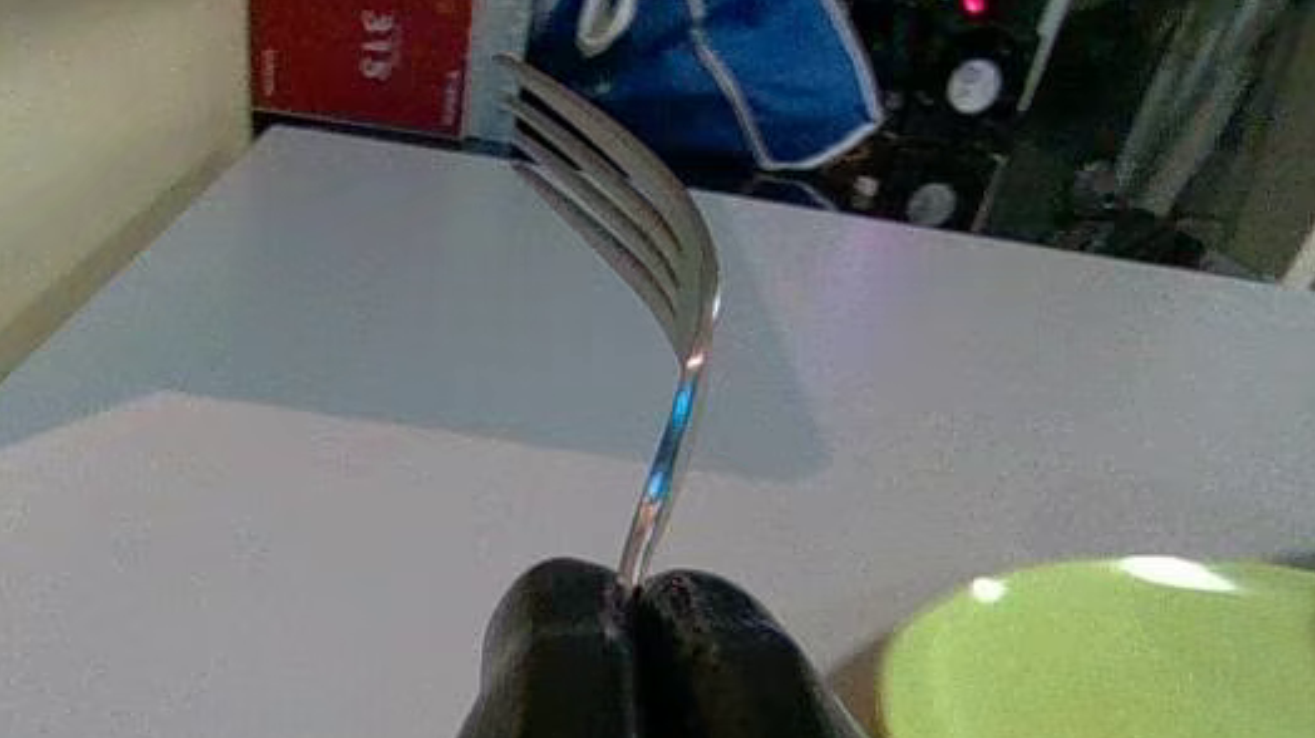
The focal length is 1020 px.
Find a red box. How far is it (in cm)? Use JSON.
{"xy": [360, 41], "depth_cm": 67.8}
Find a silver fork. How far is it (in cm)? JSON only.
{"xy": [661, 237], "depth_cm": 11.4}
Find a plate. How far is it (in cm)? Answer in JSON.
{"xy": [1123, 734], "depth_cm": 25.5}
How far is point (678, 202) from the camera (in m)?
0.112
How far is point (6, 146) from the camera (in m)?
0.399
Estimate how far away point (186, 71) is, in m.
0.581
